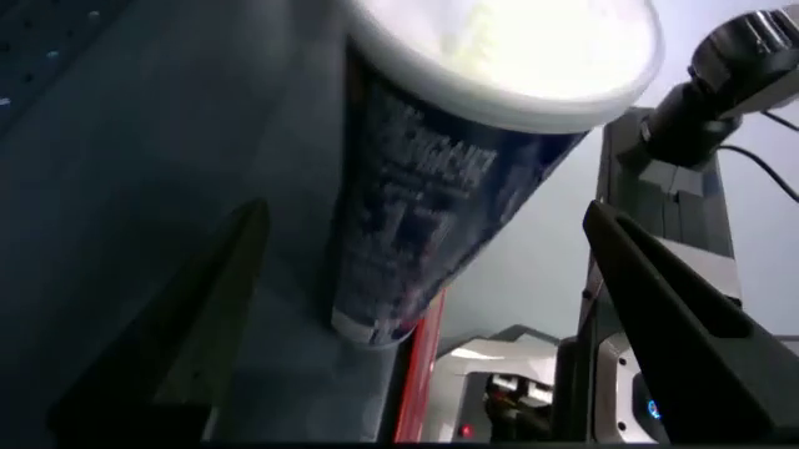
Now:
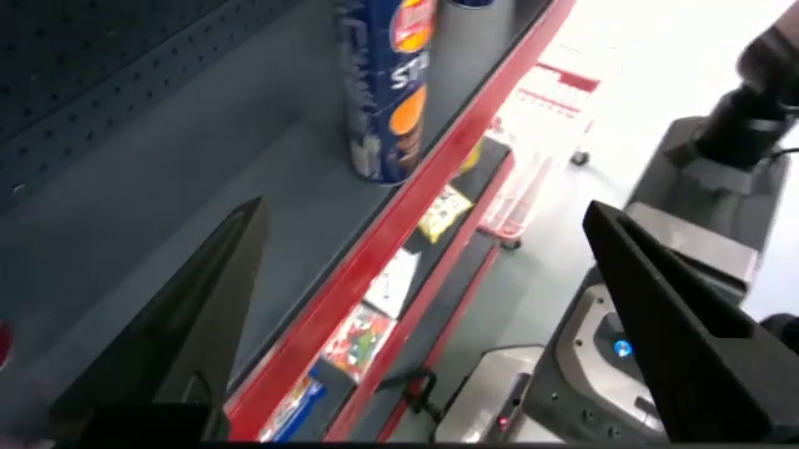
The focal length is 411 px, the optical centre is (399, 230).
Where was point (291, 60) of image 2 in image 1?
[137, 142]
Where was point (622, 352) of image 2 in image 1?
[654, 414]
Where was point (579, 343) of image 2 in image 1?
[623, 426]
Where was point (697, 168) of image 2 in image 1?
[654, 172]
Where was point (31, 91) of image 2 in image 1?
out of view
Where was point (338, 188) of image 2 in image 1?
[311, 379]
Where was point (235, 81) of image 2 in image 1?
[38, 206]
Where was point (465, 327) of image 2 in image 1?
hidden
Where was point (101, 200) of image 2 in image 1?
out of view
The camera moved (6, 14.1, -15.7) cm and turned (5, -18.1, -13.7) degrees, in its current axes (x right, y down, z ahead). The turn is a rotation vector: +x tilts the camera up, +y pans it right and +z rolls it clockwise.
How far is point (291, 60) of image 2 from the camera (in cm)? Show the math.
Match in image 1: (137, 142)
Lens distortion: small
Corrected for the turn = (137, 142) rotated by (-5, 18.1, 13.7) degrees = (315, 150)
Disparity in y = 150 - 60 = 90 px
Pixels from centre = 150 - 230 = -80 px
Depth = (focal length × move down - pixels from centre × move ahead) / disparity = (411 × 14.1 - (-80) × (-15.7)) / 90 = (5795.1 - 1256) / 90 = 4539.1 / 90 = 50.4 cm
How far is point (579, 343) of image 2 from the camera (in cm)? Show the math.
Match in image 1: (623, 426)
Lens distortion: small
Corrected for the turn = (623, 426) rotated by (-5, 18.1, 13.7) degrees = (772, 615)
Disparity in y = 615 - 343 = 272 px
Pixels from centre = 615 - 230 = 385 px
Depth = (focal length × move down - pixels from centre × move ahead) / disparity = (411 × 14.1 - 385 × (-15.7)) / 272 = (5795.1 - (-6044.5)) / 272 = 11839.6 / 272 = 43.5 cm
